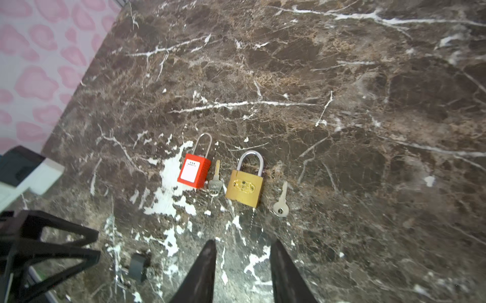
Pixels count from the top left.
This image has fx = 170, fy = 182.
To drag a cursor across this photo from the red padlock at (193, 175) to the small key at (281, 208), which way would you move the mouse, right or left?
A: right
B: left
A: right
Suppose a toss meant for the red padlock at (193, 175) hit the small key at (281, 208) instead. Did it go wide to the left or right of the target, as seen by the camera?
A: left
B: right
B: right
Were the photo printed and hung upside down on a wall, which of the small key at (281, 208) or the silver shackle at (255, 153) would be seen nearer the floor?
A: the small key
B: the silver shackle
B: the silver shackle
